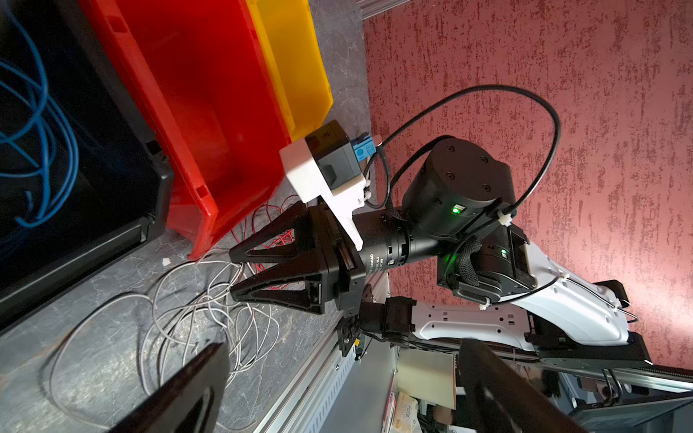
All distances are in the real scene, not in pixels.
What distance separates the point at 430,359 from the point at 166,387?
1.007 metres

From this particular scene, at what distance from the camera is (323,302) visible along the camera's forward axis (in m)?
0.204

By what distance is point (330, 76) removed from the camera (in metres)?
0.517

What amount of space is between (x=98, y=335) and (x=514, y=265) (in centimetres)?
36.1

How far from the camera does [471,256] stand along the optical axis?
0.796 feet

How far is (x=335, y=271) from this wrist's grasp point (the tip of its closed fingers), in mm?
93

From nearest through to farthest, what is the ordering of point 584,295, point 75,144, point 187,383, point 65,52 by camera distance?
point 187,383
point 65,52
point 75,144
point 584,295

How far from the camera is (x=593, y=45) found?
57.1 cm

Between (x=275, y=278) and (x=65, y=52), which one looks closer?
(x=65, y=52)

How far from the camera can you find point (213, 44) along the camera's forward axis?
22.3cm

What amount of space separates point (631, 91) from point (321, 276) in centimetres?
83.5

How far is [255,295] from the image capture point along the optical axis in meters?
0.201

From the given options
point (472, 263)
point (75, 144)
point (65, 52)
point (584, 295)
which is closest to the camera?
point (65, 52)

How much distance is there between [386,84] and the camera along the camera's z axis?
2.533ft

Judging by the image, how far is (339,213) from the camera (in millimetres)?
175

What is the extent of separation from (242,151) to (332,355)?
1.301ft

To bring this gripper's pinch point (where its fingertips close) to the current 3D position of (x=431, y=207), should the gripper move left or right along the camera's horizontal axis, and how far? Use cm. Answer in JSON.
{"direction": "right", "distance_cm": 7.1}

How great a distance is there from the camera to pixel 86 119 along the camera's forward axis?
5.35 inches

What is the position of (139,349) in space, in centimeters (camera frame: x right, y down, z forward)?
(-16.2, 10.0, 19.3)

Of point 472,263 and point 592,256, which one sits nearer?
point 472,263

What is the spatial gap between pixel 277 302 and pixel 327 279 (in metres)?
0.056

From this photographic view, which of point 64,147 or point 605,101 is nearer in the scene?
point 64,147

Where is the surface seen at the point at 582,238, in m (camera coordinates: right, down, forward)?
(0.632, 0.058, 0.643)

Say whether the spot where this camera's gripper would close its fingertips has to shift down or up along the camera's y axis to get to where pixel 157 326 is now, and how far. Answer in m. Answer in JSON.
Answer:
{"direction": "down", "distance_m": 0.037}

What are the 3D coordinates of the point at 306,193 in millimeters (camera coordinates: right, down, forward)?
(-24, -13, 158)

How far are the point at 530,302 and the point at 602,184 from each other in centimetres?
56.9

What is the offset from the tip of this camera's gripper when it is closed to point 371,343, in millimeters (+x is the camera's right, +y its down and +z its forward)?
(76, 286, 584)
